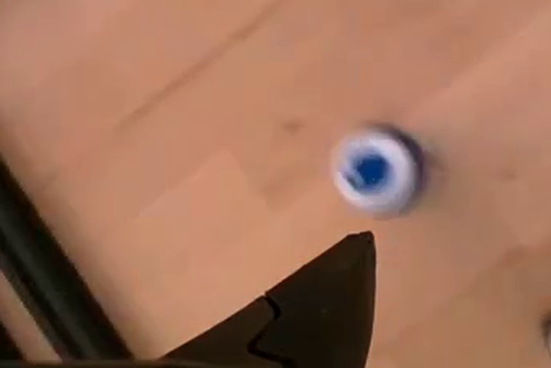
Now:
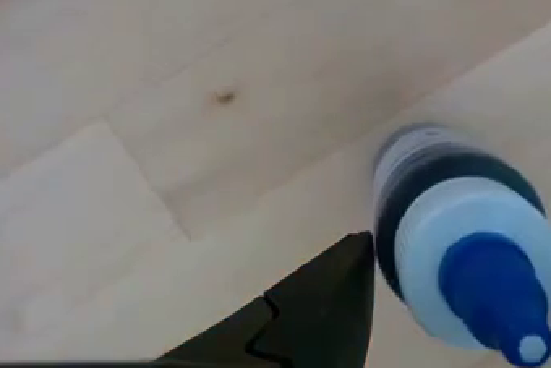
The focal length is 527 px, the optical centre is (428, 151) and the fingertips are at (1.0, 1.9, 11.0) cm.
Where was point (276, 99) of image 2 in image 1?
[322, 124]
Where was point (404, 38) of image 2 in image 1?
[390, 80]
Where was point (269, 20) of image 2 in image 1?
[315, 78]
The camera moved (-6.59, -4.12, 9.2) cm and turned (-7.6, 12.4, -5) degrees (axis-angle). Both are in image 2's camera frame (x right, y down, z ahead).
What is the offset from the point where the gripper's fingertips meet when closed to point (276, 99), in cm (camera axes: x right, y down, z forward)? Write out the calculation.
Same point in image 1: (322, 124)
Lens distortion: small
Corrected for the turn = (322, 124) rotated by (7.6, -12.4, 5) degrees = (199, 33)
Shift in x = 199 - 276 = -77 px
Pixels from centre = 199 - 428 = -229 px
Depth = (focal length · move right - pixels from centre · move ahead) / shift = (527 · (-6.59) - (-229) · 9.2) / (-77) = (-3472.93 - (-2106.8)) / (-77) = -1366.13 / (-77) = 17.7 cm
Right of the camera = (x - centre x) · depth / focal length = (276 - 428) · 17.7 / 527 = -5.1 cm
Down from the camera = (y - centre y) · depth / focal length = (99 - 151) · 17.7 / 527 = -1.7 cm
Offset = (right, down, depth) - fingertips = (-5.1, -1.7, 17.7) - (1.0, 1.9, 11.0) = (-6.1, -3.6, 6.7) cm
Would the fingertips close on that exact spot? no
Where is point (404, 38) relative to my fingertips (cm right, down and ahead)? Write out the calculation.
Same point in image 1: (390, 80)
Lens distortion: small
Corrected for the turn = (390, 80) rotated by (7.6, -12.4, 5) degrees = (279, -6)
Shift in x = 279 - 404 = -125 px
Pixels from centre = 279 - 428 = -149 px
Depth = (focal length · move right - pixels from centre · move ahead) / shift = (527 · (-6.59) - (-149) · 9.2) / (-125) = (-3472.93 - (-1370.8)) / (-125) = -2102.13 / (-125) = 16.8 cm
Right of the camera = (x - centre x) · depth / focal length = (404 - 428) · 16.8 / 527 = -0.8 cm
Down from the camera = (y - centre y) · depth / focal length = (38 - 151) · 16.8 / 527 = -3.6 cm
Offset = (right, down, depth) - fingertips = (-0.8, -3.6, 16.8) - (1.0, 1.9, 11.0) = (-1.8, -5.5, 5.8) cm
Would the fingertips close on that exact spot? no
